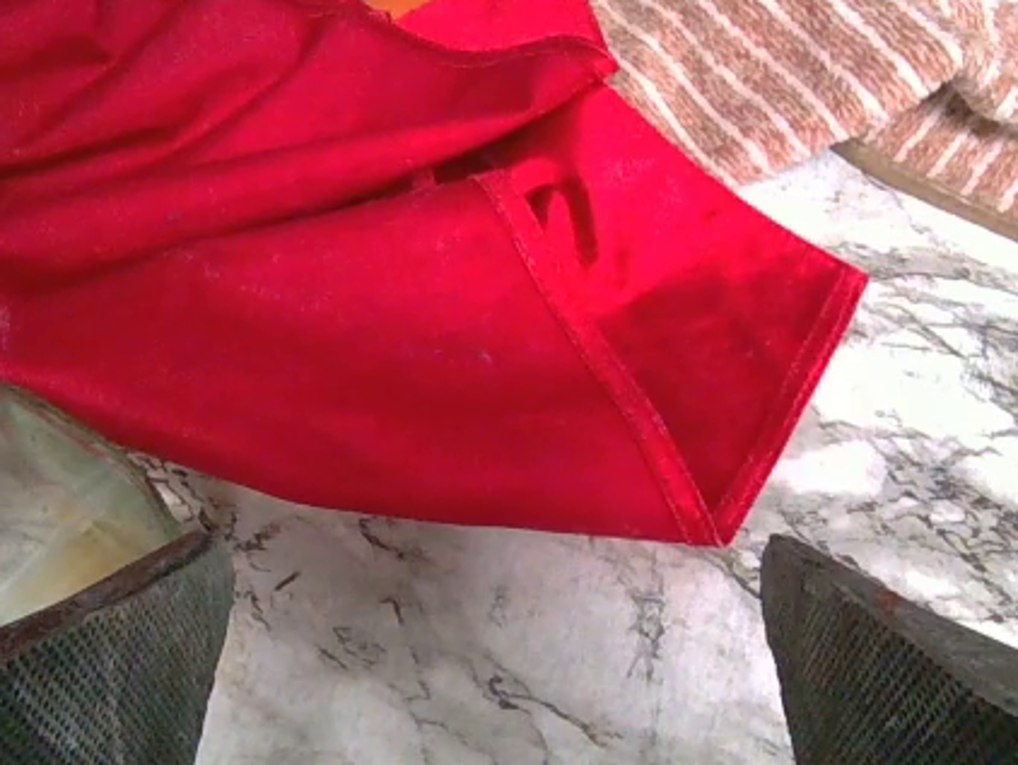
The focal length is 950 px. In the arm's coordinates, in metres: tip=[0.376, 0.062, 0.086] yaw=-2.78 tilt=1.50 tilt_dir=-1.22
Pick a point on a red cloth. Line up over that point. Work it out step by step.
Red cloth: at (326, 254)
Where the gripper would land: (456, 727)
Gap right in the image ≈ -0.034 m
Gap up in the image ≈ 0.097 m
Image right, in the arm's axes = (cos(yaw), sin(yaw)) = (cos(-2.78), sin(-2.78)) = (-0.935, -0.354)
Image up, in the arm's axes = (-sin(yaw), cos(yaw)) = (0.354, -0.935)
Move = gap right * image right + gap up * image up = -0.034 * (-0.935, -0.354) + 0.097 * (0.354, -0.935) = (0.066, -0.079) m
New position = tip + move = (0.376, 0.062) + (0.066, -0.079) = (0.442, -0.017) m
Distance to move = sqrt(0.066^2 + (-0.079)^2) = 0.103 m
Lined up before moving (within 0.02 m)? 0.103 >= 0.02, so no
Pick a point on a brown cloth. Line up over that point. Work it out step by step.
Brown cloth: at (777, 32)
Where the gripper would land: (456, 727)
Gap right in the image ≈ 0.100 m
Gap up in the image ≈ 0.213 m
Image right, in the arm's axes = (cos(yaw), sin(yaw)) = (cos(-2.78), sin(-2.78)) = (-0.935, -0.354)
Image up, in the arm's axes = (-sin(yaw), cos(yaw)) = (0.354, -0.935)
Move = gap right * image right + gap up * image up = 0.100 * (-0.935, -0.354) + 0.213 * (0.354, -0.935) = (-0.018, -0.235) m
New position = tip + move = (0.376, 0.062) + (-0.018, -0.235) = (0.358, -0.173) m
Distance to move = sqrt((-0.018)^2 + (-0.235)^2) = 0.236 m
Lined up before moving (within 0.02 m)? 0.236 >= 0.02, so no
